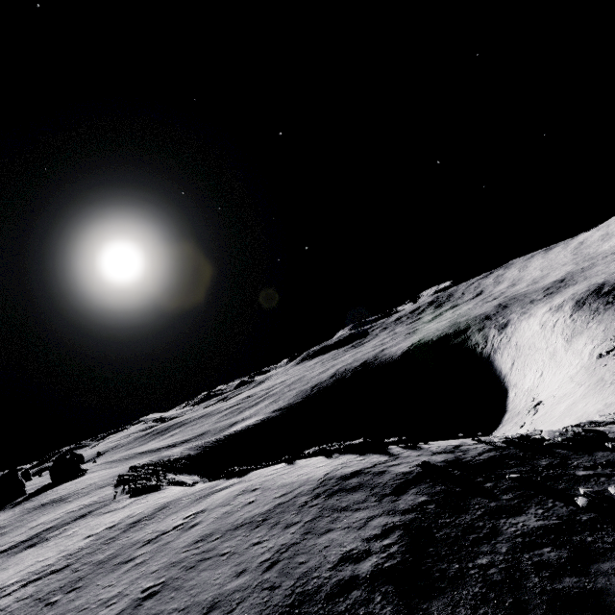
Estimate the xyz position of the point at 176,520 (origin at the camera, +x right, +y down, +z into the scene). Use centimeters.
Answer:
(-754, 1223, 1767)

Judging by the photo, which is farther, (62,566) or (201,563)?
(62,566)

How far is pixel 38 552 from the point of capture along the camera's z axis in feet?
75.6

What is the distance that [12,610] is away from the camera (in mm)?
14633

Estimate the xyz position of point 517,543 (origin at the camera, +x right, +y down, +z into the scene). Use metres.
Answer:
(6.23, 6.99, 9.12)

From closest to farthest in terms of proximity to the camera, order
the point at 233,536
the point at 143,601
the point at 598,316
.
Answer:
the point at 143,601
the point at 233,536
the point at 598,316

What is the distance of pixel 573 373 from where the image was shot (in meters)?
49.1

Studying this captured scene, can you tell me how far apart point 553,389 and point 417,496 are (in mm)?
52855

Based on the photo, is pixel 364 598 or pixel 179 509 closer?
pixel 364 598

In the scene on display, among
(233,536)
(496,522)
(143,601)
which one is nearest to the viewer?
(496,522)

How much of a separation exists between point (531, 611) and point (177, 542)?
14.3 meters

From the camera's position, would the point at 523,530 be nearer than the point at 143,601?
Yes

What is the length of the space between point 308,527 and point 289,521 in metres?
1.23

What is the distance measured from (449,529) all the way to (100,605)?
13.4 metres

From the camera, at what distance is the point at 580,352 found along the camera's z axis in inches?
2013

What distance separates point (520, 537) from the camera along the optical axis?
933 centimetres

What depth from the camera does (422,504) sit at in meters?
11.8

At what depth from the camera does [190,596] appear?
10.5m

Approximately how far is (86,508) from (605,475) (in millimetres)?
43344

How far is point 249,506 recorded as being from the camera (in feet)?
51.1

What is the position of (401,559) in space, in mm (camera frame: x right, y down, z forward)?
(2830, 7620, 9289)

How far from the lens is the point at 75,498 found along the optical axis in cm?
4253

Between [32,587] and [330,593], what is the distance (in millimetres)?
18571
